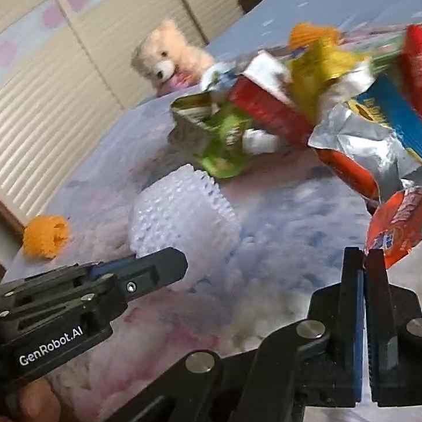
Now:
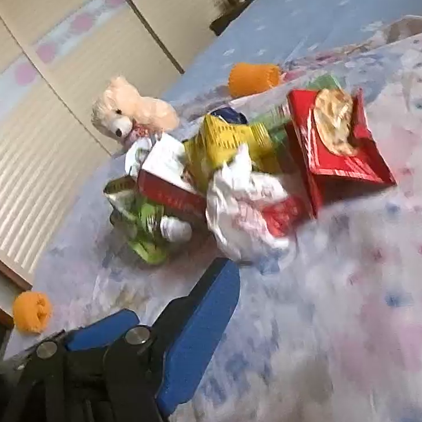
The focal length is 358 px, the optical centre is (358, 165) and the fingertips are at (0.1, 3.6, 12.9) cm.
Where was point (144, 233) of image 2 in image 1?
[218, 146]
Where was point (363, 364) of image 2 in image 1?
out of view
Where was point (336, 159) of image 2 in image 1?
out of view
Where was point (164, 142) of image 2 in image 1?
[260, 61]
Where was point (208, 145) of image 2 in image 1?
[319, 62]
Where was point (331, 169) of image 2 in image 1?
out of view
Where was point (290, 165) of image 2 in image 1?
[394, 91]
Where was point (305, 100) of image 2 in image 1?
[421, 35]
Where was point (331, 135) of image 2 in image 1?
out of view
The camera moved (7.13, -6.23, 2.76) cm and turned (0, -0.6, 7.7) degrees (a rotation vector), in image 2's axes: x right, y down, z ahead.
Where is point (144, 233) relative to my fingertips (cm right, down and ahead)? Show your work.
Match in image 1: (218, 146)
Lens distortion: too large to triangulate
Depth: about 28.4 cm
Right of the camera: about -19.9 cm
Down from the camera: about 6.3 cm
From the fingertips = (right, down, depth) - fingertips = (-19.9, 6.3, 28.4) - (0.1, 3.6, 12.9) = (-20.0, 2.7, 15.5) cm
Between the fingers? no
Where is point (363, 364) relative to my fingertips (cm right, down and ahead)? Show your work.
Match in image 1: out of view, so can't triangulate
Depth: about 15.1 cm
Right of the camera: about 0.2 cm
Down from the camera: about 9.5 cm
From the fingertips = (right, down, depth) - fingertips = (0.2, 9.5, 15.1) - (0.1, 3.6, 12.9) = (0.1, 5.9, 2.2) cm
Between the fingers? no
